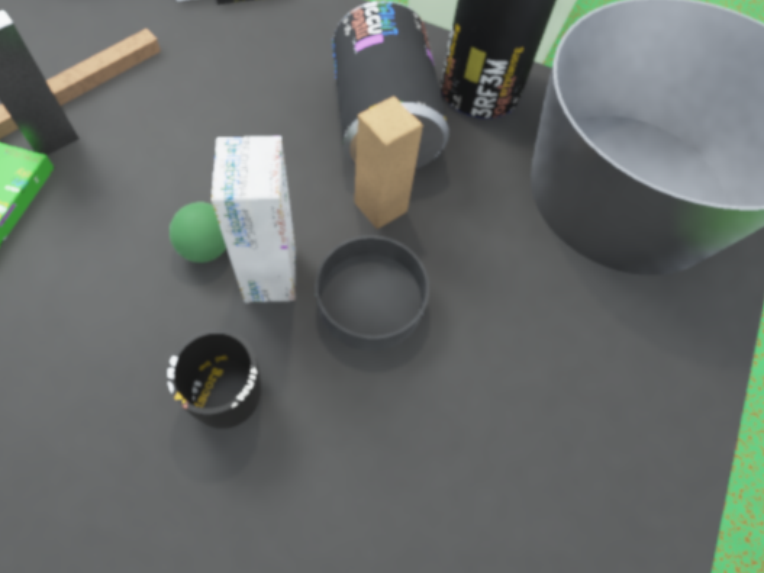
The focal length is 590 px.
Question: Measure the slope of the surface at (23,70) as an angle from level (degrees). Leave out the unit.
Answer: 90

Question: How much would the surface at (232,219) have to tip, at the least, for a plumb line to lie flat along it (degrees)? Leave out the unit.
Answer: 0

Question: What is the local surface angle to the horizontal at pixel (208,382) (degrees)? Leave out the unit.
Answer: 0

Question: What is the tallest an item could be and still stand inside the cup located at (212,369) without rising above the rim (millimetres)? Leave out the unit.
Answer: 39

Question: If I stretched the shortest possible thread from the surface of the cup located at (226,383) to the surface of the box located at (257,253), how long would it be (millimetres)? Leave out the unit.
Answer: 37

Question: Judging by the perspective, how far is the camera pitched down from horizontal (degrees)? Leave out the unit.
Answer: 63

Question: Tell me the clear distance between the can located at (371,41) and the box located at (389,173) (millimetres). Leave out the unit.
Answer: 7

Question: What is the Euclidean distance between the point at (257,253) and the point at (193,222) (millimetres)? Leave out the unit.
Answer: 64

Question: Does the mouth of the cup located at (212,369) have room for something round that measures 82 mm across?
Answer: nope

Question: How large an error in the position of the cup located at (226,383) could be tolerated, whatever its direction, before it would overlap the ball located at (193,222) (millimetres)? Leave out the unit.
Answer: 62

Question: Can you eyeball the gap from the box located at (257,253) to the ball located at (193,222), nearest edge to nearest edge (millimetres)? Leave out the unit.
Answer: 9

